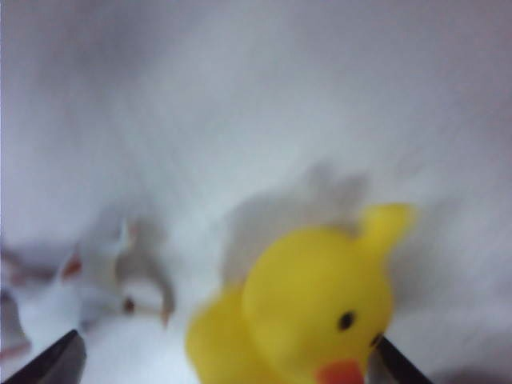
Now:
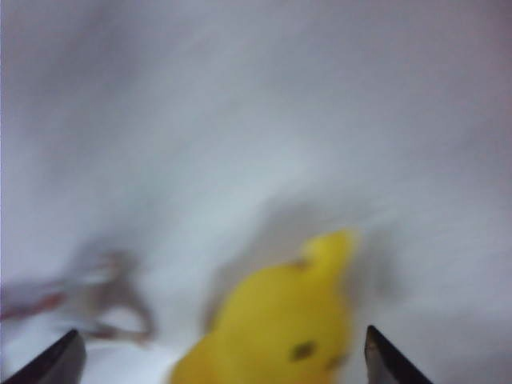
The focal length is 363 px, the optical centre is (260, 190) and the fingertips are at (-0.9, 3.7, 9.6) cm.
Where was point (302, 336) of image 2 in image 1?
[350, 303]
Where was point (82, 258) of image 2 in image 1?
[100, 223]
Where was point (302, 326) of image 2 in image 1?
[351, 293]
